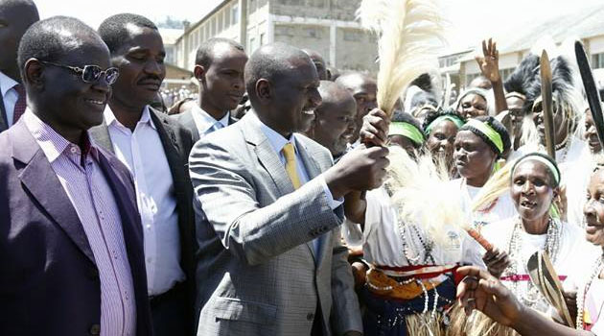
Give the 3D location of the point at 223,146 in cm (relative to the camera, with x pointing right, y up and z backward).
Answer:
(-32, 9, -287)

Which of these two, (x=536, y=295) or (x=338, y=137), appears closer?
(x=536, y=295)

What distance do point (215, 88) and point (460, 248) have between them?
6.21 feet

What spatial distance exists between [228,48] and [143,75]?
1.36 metres

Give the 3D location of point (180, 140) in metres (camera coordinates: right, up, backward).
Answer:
(-0.59, 0.13, -3.42)

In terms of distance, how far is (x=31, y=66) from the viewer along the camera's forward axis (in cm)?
231

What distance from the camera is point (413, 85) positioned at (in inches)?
370

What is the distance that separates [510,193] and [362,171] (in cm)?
216

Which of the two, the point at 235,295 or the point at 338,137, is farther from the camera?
the point at 338,137

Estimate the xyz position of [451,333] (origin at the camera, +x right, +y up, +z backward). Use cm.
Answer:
(74, -82, -352)

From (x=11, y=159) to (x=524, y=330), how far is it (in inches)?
76.6

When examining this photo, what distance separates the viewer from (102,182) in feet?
8.14

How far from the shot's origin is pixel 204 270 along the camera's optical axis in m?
2.96

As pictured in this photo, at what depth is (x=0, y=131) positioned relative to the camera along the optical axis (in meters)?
3.26

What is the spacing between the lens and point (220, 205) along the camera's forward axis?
2676 millimetres

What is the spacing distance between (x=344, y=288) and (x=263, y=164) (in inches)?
29.1

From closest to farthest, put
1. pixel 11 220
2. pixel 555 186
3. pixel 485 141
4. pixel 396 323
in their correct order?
pixel 11 220 → pixel 396 323 → pixel 555 186 → pixel 485 141

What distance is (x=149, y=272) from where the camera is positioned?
3.09 m

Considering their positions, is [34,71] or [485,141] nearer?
[34,71]

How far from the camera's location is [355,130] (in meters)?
4.89

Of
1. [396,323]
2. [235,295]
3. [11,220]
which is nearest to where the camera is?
[11,220]

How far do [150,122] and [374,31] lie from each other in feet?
3.69

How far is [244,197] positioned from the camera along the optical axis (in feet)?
8.80
